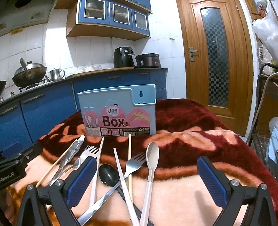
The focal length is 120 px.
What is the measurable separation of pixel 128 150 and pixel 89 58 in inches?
53.64

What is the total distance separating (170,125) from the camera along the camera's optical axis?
0.32 m

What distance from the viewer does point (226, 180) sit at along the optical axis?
57 millimetres

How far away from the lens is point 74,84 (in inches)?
27.97

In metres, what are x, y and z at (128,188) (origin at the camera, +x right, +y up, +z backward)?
(-0.015, -0.096, -0.134)

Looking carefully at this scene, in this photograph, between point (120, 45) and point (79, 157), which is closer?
point (79, 157)

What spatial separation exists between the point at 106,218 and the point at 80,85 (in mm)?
808

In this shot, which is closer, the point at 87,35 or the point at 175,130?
the point at 175,130

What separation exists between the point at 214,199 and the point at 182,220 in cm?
5.3

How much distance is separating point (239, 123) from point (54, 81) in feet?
6.73

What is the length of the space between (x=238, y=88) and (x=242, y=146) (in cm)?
130.0

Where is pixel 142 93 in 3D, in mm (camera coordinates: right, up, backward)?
(8, 50, -310)

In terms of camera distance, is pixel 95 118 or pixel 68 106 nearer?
pixel 95 118

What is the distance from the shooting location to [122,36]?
1.43m

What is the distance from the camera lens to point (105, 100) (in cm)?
26.0

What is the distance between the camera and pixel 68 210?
0.129 feet

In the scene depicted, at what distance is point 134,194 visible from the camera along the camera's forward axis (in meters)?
0.12

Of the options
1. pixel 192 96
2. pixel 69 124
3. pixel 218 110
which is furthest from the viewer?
pixel 192 96

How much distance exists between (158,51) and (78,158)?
1.69 meters

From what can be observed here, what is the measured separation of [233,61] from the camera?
0.96 meters

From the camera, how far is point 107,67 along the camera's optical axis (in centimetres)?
144.6

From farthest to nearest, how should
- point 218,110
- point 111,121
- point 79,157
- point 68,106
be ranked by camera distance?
point 218,110
point 68,106
point 111,121
point 79,157

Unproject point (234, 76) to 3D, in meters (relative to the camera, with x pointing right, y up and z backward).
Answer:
(1.063, 0.442, -1.006)
